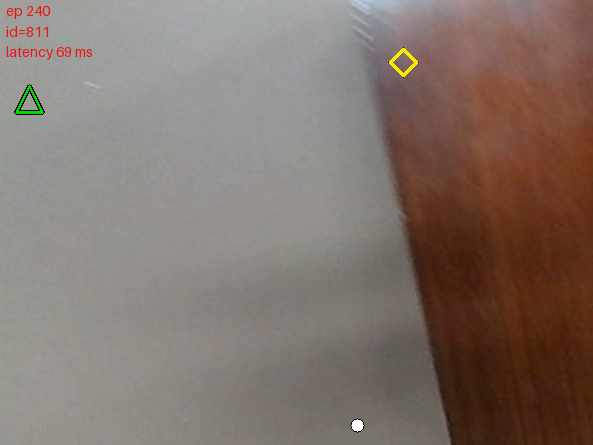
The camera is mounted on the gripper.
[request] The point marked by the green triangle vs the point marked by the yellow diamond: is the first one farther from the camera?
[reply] yes
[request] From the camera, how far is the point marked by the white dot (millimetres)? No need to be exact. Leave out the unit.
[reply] 595
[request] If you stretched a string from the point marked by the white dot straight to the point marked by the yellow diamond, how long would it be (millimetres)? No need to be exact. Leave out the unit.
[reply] 342
